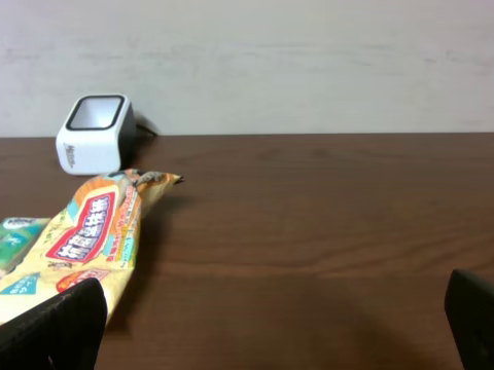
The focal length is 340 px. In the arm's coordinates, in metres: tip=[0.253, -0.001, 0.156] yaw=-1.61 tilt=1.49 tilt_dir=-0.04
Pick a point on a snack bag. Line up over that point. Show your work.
Snack bag: pixel (82, 250)
Where the gripper would land: below the picture
Gap right in the picture ≈ -0.172 m
Gap up in the picture ≈ 0.166 m
Picture right, in the arm's axes = (cos(yaw), sin(yaw)) = (cos(-1.61), sin(-1.61)) = (-0.039, -0.999)
Picture up, in the arm's axes = (-sin(yaw), cos(yaw)) = (0.999, -0.039)
Move = gap right × picture right + gap up × picture up = -0.172 × (-0.039, -0.999) + 0.166 × (0.999, -0.039) = (0.173, 0.165) m
New position = tip + move = (0.253, -0.001) + (0.173, 0.165) = (0.426, 0.164) m
Distance to move = √(0.173² + 0.165²) = 0.239 m
Lined up to begin with (within 0.02 m)? 0.239 ≥ 0.02, so no
